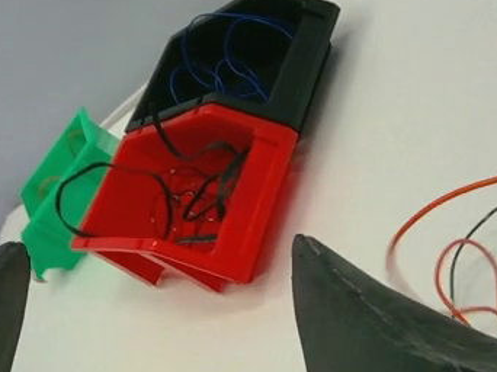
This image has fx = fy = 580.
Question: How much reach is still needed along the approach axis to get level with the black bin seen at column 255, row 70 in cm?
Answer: ~34.0 centimeters.

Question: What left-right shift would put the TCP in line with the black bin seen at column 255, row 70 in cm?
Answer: Right by 7.8 centimeters.

